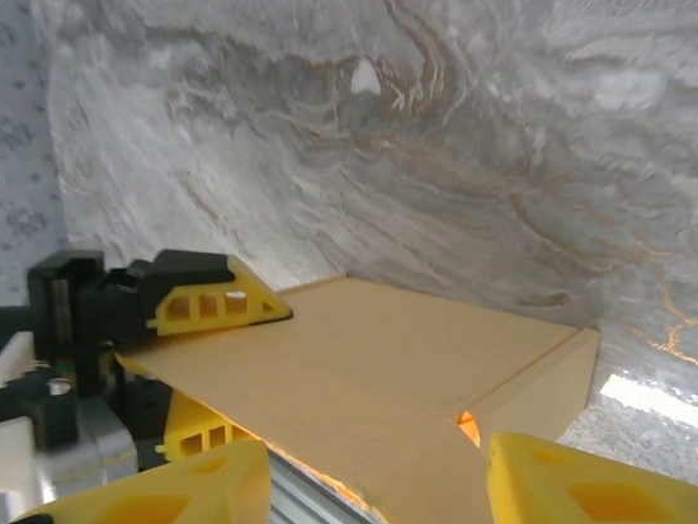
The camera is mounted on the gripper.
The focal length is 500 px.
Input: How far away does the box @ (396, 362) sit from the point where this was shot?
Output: Roughly 18.2 cm from the viewpoint.
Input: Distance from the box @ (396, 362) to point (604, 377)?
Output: That's roughly 9.8 cm.
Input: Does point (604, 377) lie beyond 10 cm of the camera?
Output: yes
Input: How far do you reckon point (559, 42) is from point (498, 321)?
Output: Best guess: 12.0 cm.
